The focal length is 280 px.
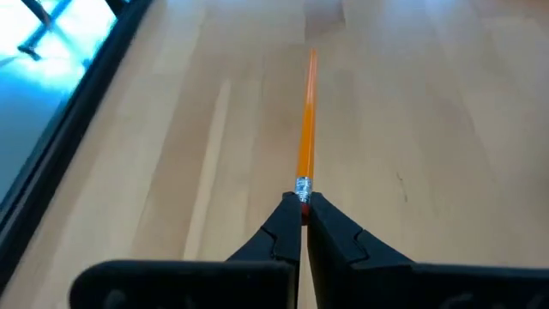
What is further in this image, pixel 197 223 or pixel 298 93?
pixel 298 93

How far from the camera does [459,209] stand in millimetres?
199

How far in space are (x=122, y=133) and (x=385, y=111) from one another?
10.54 inches

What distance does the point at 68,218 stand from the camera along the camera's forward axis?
249 mm

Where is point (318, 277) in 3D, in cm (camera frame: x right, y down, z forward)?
(1.2, 3.6, 8.2)

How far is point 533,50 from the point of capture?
0.855ft

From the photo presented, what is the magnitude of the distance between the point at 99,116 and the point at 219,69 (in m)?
0.15

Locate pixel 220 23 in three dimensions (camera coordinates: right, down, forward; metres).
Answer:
(-0.076, -0.178, 0.369)

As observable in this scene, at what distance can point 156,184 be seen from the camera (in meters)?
0.25

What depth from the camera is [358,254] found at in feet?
0.20

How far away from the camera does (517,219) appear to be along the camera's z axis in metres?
0.19

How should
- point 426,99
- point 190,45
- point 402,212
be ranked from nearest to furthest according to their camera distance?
point 402,212 < point 426,99 < point 190,45

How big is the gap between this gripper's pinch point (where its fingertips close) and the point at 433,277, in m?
0.08

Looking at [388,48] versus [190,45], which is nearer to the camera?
[388,48]

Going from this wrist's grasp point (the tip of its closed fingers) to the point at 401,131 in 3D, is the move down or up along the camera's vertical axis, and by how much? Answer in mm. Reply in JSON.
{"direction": "up", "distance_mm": 41}

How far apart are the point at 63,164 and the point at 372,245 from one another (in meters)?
0.32

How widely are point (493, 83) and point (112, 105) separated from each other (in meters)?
0.39

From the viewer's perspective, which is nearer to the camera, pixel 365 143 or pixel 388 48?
pixel 365 143

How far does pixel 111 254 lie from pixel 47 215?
0.09 m

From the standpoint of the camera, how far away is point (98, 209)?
24.9cm

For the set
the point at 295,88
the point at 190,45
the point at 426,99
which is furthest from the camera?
the point at 190,45

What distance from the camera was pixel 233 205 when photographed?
23.0 centimetres

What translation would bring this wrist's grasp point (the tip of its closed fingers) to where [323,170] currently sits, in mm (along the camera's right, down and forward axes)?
(29, -8, 124)

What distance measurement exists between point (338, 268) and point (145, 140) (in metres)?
0.27

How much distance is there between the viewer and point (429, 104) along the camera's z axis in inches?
9.83

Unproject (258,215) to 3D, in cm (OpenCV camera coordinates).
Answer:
(-1.5, 4.6, 22.2)

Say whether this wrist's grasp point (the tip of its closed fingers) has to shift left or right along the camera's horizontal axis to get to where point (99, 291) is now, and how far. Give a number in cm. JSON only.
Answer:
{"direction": "left", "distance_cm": 3.3}
